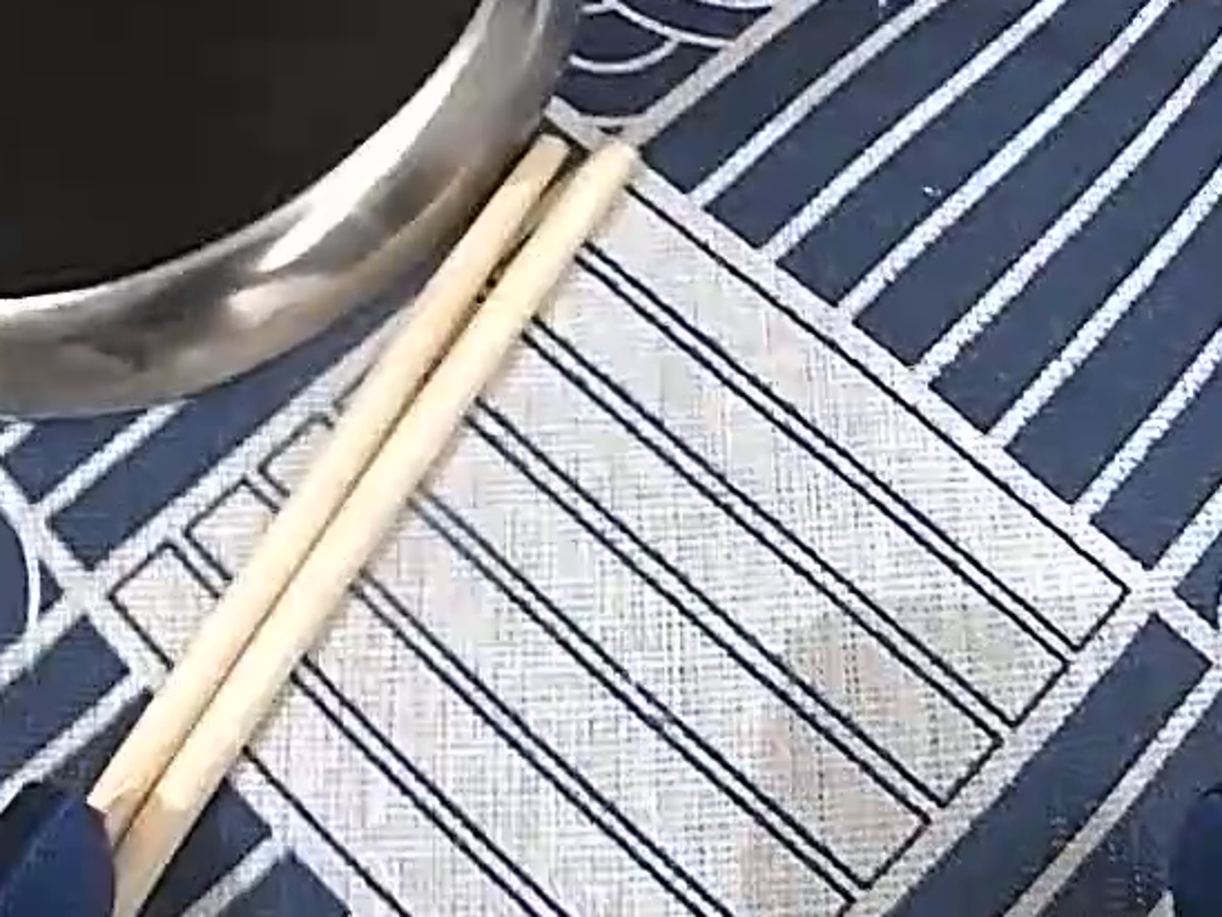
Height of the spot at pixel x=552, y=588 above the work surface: 0.0 in
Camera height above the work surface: 5.0 in
